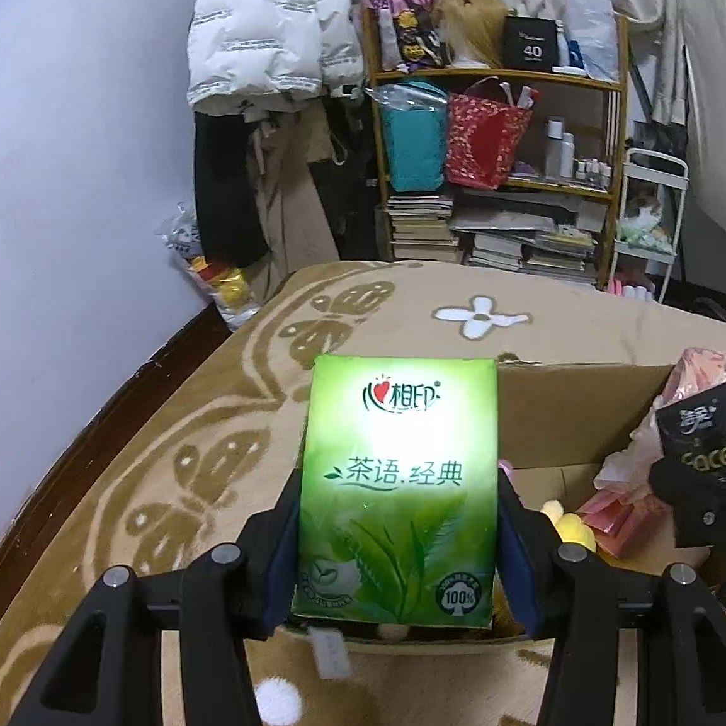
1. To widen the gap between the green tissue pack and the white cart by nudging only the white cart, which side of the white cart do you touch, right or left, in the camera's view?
left
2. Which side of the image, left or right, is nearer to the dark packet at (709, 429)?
right
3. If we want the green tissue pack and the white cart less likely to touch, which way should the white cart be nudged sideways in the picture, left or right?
right
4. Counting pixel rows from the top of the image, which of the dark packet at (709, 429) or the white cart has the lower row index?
the white cart
